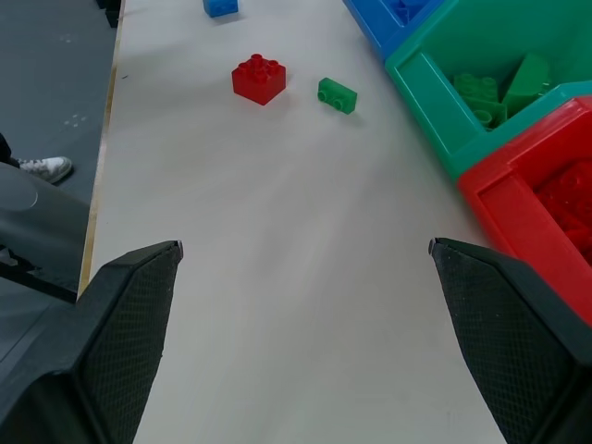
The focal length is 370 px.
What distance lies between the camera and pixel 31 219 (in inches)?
15.65

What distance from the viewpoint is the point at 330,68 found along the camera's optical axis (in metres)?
0.323

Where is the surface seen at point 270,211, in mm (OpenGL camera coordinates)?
(-13, 6, -230)

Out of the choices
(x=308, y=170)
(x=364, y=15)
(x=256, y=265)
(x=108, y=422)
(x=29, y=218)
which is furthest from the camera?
(x=29, y=218)

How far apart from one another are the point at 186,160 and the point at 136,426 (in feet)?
0.670

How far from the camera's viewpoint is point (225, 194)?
0.779ft

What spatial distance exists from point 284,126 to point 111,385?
0.785 ft

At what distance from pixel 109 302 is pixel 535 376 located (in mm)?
75

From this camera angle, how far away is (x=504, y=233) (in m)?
0.189

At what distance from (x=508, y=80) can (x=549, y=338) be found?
277 millimetres

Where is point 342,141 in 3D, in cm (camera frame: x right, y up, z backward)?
(3.7, 5.7, -26.7)

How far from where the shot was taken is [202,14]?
38.1 cm

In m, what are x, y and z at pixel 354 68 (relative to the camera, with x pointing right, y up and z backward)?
(0.056, 0.133, -0.322)

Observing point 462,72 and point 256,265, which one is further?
point 462,72

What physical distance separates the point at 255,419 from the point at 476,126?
196 millimetres

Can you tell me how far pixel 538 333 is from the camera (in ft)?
0.202

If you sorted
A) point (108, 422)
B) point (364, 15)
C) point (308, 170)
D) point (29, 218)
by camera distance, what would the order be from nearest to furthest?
1. point (108, 422)
2. point (308, 170)
3. point (364, 15)
4. point (29, 218)

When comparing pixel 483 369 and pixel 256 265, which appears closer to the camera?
pixel 483 369

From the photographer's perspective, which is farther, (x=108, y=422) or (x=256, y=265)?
(x=256, y=265)

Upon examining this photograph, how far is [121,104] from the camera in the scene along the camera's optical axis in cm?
28.7

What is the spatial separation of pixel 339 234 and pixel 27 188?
0.368m

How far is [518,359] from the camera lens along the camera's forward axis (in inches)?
2.61

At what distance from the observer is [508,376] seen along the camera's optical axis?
6.9 cm
